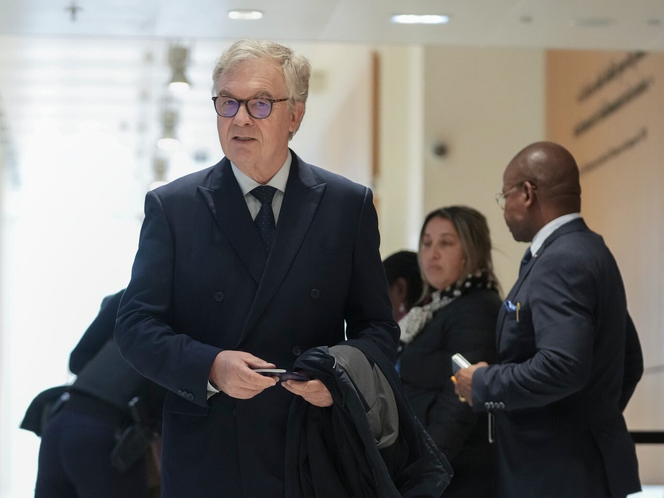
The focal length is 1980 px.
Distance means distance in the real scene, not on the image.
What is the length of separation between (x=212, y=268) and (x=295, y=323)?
0.22 m

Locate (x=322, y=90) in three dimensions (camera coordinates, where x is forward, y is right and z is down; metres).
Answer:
(29.08, -0.13, -2.33)

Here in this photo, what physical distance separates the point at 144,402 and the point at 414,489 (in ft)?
9.48

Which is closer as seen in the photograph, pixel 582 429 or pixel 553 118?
pixel 582 429

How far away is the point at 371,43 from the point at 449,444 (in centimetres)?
483

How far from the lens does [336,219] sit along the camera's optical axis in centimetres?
457

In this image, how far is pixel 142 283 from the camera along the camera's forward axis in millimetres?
4353

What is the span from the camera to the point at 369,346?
4372 millimetres

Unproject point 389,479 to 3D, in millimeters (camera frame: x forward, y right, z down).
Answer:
(4177, 121, 487)

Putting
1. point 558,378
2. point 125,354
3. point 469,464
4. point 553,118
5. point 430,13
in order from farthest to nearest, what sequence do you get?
point 553,118
point 430,13
point 469,464
point 558,378
point 125,354

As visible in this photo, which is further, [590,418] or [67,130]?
[67,130]

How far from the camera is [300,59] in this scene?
4.62m

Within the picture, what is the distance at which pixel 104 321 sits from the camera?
712cm

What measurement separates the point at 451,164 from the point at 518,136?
1.90 feet

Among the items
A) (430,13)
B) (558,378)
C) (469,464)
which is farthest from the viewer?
(430,13)

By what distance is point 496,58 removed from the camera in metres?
16.0

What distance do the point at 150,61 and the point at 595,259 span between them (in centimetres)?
2017

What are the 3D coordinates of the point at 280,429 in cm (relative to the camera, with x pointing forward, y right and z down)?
(438, -11, 40)

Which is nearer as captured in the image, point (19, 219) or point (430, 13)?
point (430, 13)

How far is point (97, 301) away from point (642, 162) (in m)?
24.0

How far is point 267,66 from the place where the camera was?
4398 millimetres

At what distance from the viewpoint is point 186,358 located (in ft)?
13.5

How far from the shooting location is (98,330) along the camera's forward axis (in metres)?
7.14
